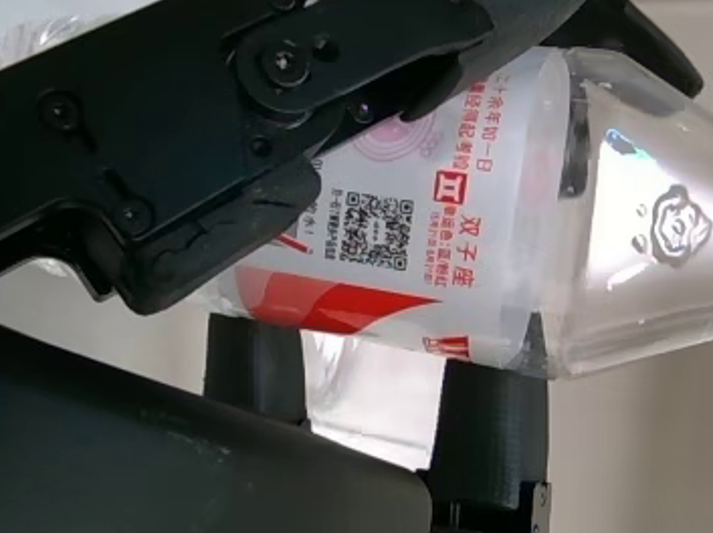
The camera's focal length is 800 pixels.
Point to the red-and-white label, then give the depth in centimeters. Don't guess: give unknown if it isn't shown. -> (425, 243), 10.8 centimetres
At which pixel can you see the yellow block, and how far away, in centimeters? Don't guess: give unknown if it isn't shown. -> unknown
